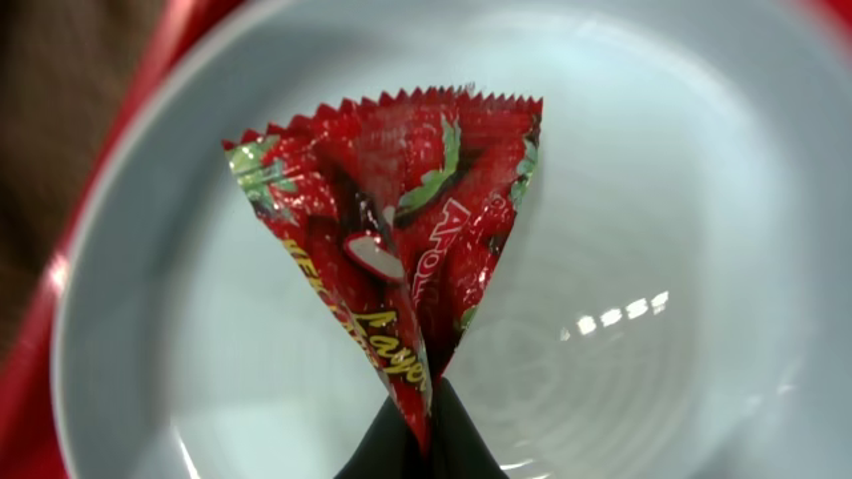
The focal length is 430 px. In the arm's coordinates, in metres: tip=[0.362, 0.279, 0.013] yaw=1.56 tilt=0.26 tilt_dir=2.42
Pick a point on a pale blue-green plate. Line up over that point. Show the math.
Pale blue-green plate: pixel (666, 200)
Spot straight below the gripper: (411, 360)
Error right in the picture ≈ 0.065 m
Error up in the picture ≈ 0.040 m
Picture right, in the arm's axes = (cos(yaw), sin(yaw)) = (cos(1.56), sin(1.56)) = (0.011, 1.000)
Picture up, in the arm's axes = (-sin(yaw), cos(yaw)) = (-1.000, 0.011)
Move = error right · picture right + error up · picture up = 0.065 · (0.011, 1.000) + 0.040 · (-1.000, 0.011) = (-0.039, 0.065) m
New position = tip + move = (0.362, 0.279) + (-0.039, 0.065) = (0.323, 0.344) m
Distance to move = √((-0.039)² + 0.065²) = 0.076 m
Lined up before the move (within 0.02 m)? 0.076 ≥ 0.02, so no
